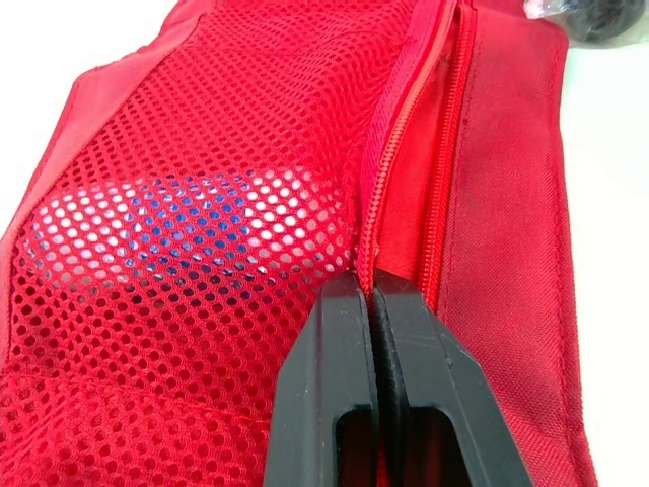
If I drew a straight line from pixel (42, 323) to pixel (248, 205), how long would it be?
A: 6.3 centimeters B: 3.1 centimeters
A: 6.3 centimeters
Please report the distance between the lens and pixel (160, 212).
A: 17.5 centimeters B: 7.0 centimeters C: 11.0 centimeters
C: 11.0 centimeters
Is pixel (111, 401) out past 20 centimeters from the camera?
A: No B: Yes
A: No
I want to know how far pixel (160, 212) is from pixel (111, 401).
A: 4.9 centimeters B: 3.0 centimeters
A: 4.9 centimeters
